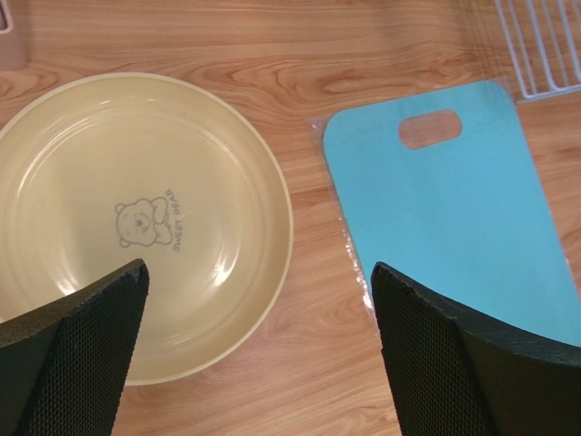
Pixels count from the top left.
What's the range from the camera to the teal cutting board seen at (459, 209)? Use a full sentence.
=> From where the picture was taken, the teal cutting board seen at (459, 209) is about 39.3 centimetres away.
How much distance separates the camera from the spot at pixel (420, 22)? Use a full sentence.
=> The z-distance from the camera to the spot at pixel (420, 22) is 40.9 centimetres.
Does the spot at pixel (482, 103) fall at a range of less than 97 centimetres from the camera?
=> Yes
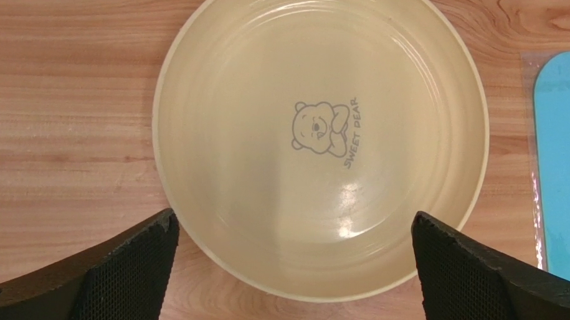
What's the range from the camera to the cream-yellow plate seen at (321, 127)? Use a full sentence.
=> From where the picture was taken, the cream-yellow plate seen at (321, 127) is about 25.9 centimetres away.
How much distance separates the camera from the spot at pixel (248, 63)? Use a full sentence.
=> The z-distance from the camera to the spot at pixel (248, 63) is 25.0 centimetres.
Does the wood-grain table seen at (14, 64) fall at a range of less than 18 centimetres from the camera?
=> No
